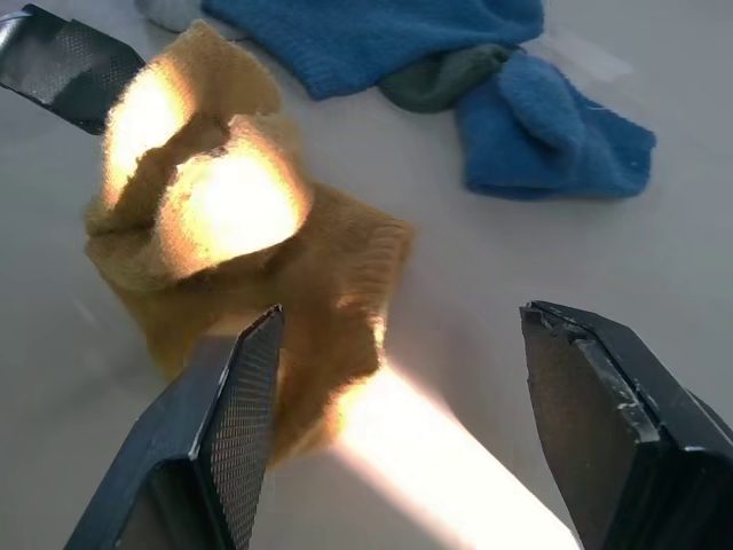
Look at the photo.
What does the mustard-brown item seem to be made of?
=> It seems to be made of soft, fuzzy knitted fabric.
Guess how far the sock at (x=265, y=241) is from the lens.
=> The camera sees the sock at (x=265, y=241) at a depth of 10.6 cm.
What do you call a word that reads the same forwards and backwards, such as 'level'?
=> It is called a palindrome.
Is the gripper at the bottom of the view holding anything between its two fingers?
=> No, its fingers are open and nothing is clamped between them.
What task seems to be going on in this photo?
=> Picking up or sorting socks
